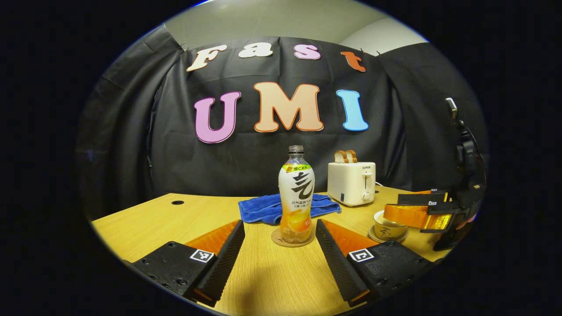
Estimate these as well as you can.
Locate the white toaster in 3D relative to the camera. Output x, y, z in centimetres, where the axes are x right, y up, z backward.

(21.6, -5.7, -39.4)

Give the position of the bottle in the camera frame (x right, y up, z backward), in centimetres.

(2.3, -2.1, -20.5)

